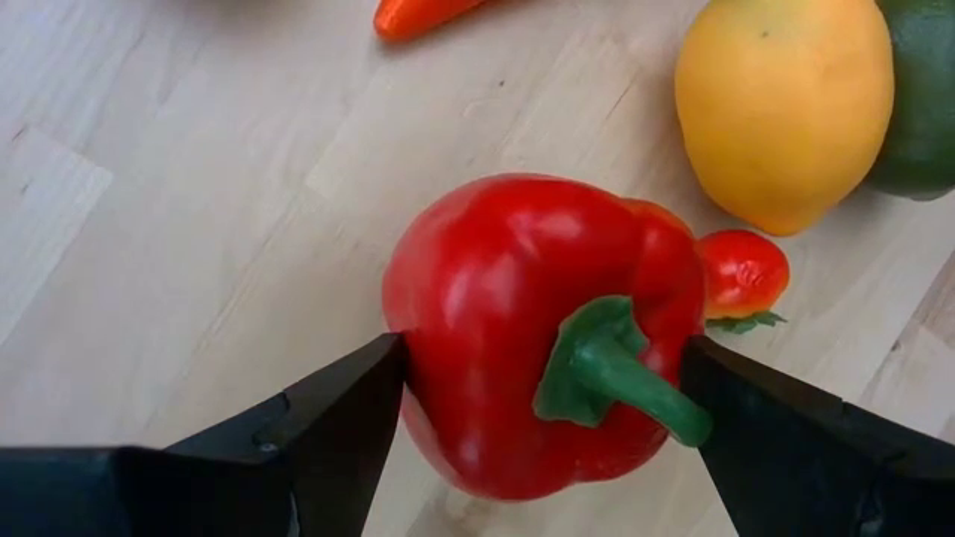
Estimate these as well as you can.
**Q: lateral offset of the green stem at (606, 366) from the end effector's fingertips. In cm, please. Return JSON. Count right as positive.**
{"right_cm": 1.3}

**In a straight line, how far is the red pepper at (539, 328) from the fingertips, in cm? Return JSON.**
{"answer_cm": 1.9}

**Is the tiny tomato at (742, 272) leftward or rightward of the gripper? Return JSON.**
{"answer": "right"}

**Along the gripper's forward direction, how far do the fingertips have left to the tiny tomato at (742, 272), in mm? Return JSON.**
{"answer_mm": 50}

